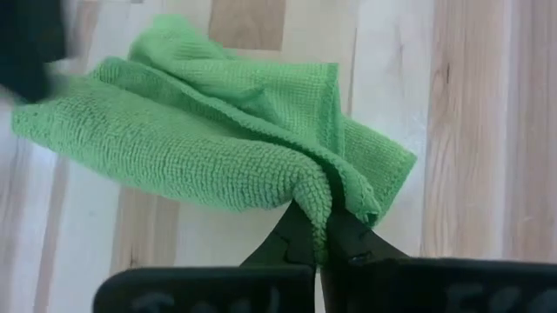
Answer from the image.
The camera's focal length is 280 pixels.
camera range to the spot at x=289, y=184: 3.9 in.
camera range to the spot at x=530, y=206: 6.2 in.
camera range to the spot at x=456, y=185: 6.3 in.
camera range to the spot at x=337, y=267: 2.8 in.
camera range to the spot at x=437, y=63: 6.6 in.
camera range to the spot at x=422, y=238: 6.3 in.
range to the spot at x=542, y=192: 6.2 in.
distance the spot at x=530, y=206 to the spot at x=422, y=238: 2.5 in.
